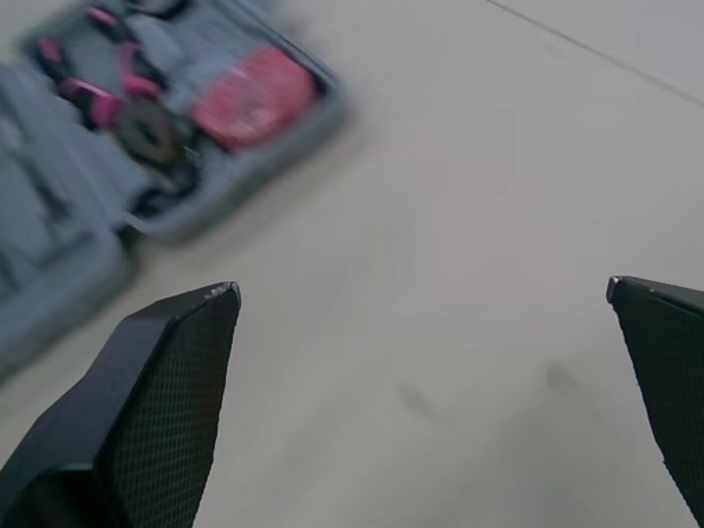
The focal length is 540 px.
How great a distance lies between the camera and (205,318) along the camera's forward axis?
8.5cm

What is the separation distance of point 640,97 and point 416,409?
18.5cm

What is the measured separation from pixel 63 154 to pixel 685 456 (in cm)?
28.9

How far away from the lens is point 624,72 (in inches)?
10.07

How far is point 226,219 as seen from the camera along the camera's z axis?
255 mm

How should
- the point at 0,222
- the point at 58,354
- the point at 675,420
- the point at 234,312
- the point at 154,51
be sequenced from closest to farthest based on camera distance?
the point at 675,420 < the point at 234,312 < the point at 58,354 < the point at 0,222 < the point at 154,51

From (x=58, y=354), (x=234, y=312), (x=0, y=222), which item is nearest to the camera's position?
(x=234, y=312)

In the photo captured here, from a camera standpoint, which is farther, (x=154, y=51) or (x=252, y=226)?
(x=154, y=51)

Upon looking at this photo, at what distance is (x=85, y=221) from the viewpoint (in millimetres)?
257

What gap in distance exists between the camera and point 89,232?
10.09 inches

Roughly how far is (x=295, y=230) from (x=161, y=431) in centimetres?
18.0

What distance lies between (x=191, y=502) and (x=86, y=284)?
7.22 inches

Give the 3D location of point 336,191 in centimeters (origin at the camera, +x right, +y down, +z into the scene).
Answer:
(-0.7, -3.3, 25.1)

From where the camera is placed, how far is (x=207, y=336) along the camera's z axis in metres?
0.086

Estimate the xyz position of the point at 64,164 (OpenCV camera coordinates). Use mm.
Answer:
(-142, -49, 273)

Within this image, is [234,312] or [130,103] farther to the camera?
[130,103]

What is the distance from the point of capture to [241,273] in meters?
0.238

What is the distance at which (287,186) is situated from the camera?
0.844 feet

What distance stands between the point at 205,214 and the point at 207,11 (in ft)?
0.502

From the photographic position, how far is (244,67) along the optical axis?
281mm

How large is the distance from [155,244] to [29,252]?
57 millimetres

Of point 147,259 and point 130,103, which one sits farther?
point 130,103

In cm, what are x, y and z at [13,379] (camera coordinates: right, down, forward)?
(-14.2, 4.8, 23.3)
